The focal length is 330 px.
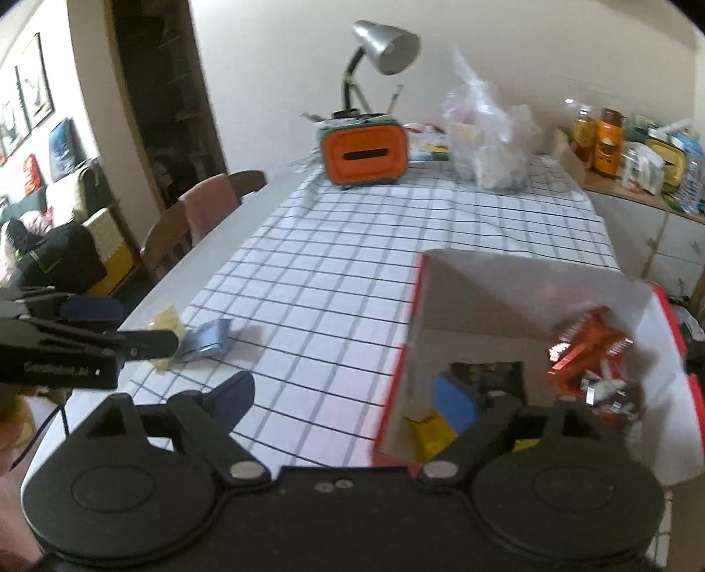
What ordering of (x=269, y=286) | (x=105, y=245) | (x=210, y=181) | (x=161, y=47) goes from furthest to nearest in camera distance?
(x=161, y=47)
(x=105, y=245)
(x=210, y=181)
(x=269, y=286)

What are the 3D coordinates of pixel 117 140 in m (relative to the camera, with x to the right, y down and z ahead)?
(-1.459, -1.022, 1.524)

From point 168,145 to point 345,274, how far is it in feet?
11.179

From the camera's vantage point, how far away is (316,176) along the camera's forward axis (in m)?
0.754

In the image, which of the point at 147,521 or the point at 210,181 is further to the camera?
the point at 210,181

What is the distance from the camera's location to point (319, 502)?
0.161 ft

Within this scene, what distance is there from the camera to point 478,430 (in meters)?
0.070

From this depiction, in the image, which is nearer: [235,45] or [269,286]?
[269,286]

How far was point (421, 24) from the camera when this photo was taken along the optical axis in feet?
2.326

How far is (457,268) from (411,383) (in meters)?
0.125

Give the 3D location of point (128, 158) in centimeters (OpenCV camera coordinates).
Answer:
(-143.0, -93.2, 164.9)

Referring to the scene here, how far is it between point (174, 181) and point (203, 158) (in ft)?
1.676

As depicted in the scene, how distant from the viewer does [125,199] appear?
67.35 inches

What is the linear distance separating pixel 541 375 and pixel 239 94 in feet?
4.240

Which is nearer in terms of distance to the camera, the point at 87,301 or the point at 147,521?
the point at 147,521

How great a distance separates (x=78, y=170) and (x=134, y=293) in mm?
884

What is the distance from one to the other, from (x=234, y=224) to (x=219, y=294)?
23.3cm

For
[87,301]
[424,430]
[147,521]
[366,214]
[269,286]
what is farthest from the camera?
[366,214]

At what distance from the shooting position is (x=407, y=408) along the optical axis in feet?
0.993

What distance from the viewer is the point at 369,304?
0.426 metres

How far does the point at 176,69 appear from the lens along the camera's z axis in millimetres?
2203

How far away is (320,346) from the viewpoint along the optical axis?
0.382m

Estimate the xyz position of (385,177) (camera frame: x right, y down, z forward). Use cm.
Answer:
(8.6, -27.0, 68.4)
